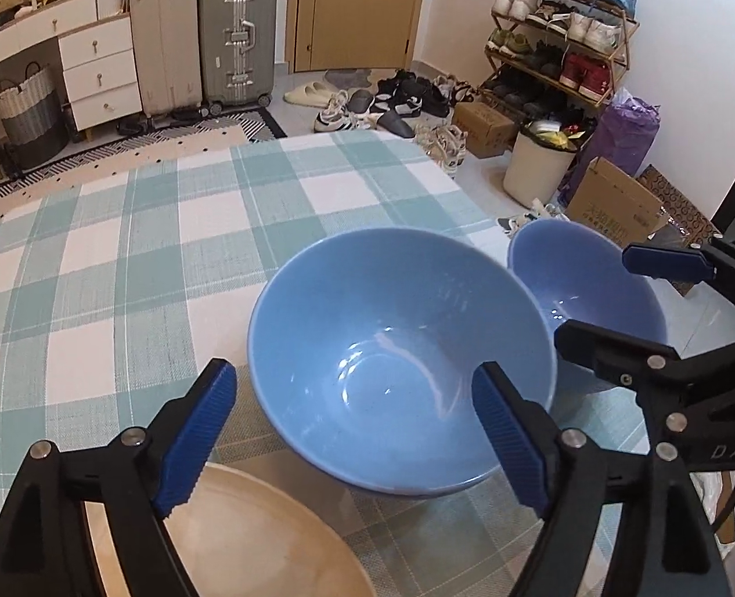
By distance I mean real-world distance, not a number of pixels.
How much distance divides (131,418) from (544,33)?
2.481m

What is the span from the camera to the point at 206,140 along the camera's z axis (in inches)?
64.59

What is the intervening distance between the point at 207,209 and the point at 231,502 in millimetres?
386

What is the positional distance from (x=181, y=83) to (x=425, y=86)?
157.4 centimetres

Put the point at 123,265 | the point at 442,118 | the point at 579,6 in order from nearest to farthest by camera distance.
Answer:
the point at 123,265 < the point at 579,6 < the point at 442,118

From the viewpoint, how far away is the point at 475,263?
288 mm

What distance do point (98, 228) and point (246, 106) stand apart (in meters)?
1.950

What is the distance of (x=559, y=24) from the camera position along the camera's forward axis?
4.125 feet

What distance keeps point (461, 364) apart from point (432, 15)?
132.56 inches

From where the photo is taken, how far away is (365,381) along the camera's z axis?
29.6cm

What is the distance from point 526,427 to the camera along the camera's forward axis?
0.087 m

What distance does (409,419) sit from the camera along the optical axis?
276mm

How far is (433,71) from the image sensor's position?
2676 millimetres

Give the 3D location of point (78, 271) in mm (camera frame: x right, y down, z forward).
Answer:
(-378, -25, 353)

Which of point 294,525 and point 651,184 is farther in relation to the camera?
point 651,184

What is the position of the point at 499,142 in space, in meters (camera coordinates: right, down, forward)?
(0.776, -0.886, 1.823)

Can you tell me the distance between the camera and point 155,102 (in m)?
1.588

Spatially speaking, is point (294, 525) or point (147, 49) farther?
point (147, 49)

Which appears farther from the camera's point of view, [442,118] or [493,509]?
[442,118]

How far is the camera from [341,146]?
1.986 ft

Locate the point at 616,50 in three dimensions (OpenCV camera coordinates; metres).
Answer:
(1.292, -1.202, 1.133)

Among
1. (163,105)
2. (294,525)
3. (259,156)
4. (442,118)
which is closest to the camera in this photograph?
(294,525)

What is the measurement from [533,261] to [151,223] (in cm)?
50.0
